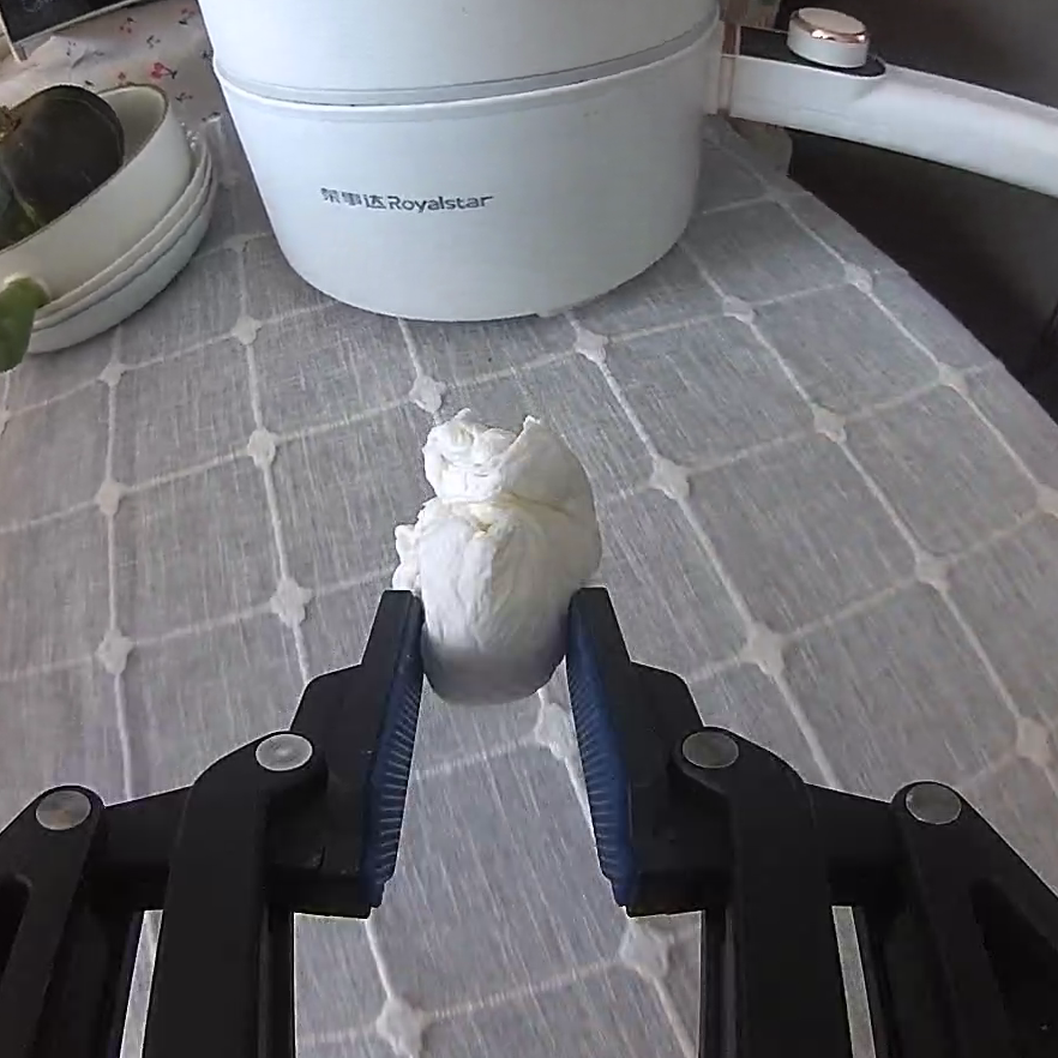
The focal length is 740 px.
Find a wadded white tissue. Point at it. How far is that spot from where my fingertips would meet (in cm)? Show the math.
Where the fingertips would meet: at (503, 624), depth ≈ 12.9 cm
Wadded white tissue: at (503, 539), depth ≈ 11.0 cm
Forward = object depth − fingertip depth = 11.0 − 12.9 = -1.9 cm
Right of the fingertips ≈ 0.0 cm
Down from the fingertips ≈ -1.9 cm
Distance = √(forward² + right² + down²) = √((-1.9)² + 0.0² + (-1.9)²) = 2.7 cm
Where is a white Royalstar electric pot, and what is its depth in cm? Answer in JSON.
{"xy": [480, 108], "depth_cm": 23.0}
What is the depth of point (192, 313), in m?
0.351
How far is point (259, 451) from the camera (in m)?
0.291
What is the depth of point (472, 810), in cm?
19.8
